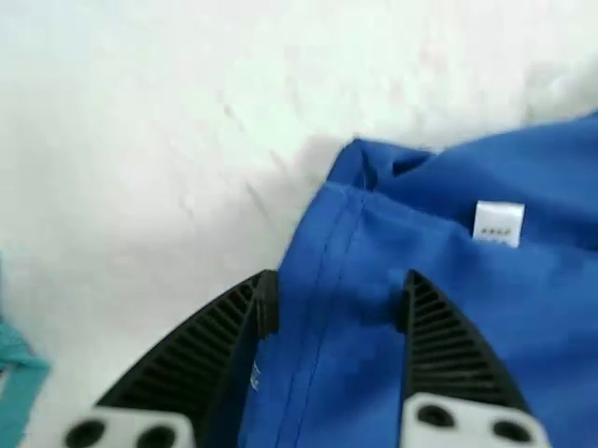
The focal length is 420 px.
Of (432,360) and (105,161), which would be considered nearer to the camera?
(432,360)

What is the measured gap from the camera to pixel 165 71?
7.61 inches

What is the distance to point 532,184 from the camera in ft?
0.488

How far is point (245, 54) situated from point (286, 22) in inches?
0.89

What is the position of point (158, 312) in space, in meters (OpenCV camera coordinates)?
(-0.065, 0.041, 0.197)

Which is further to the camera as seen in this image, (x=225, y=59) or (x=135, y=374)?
(x=225, y=59)

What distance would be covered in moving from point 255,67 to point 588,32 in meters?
0.140

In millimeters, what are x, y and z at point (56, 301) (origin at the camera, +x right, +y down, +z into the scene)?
(-115, 37, 202)

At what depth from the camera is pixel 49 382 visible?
20.4cm

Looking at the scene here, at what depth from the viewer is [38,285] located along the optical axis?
20.2cm

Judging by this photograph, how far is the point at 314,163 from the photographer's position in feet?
0.612

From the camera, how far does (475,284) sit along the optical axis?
0.158 metres

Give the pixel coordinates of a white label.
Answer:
[498, 224]

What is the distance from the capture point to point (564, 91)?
175mm

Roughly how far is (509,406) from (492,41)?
15.5 centimetres

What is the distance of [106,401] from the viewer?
8.2 centimetres

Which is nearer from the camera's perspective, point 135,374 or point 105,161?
point 135,374

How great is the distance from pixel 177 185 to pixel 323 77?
0.268ft

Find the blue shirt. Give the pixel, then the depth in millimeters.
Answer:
[523,313], 157 millimeters
